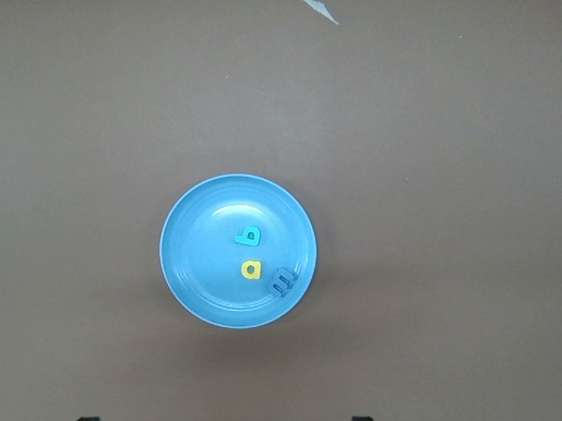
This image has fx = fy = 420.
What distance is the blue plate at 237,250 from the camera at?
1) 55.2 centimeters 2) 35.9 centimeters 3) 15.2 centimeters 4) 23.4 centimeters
1
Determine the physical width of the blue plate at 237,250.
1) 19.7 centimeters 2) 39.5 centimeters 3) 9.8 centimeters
1
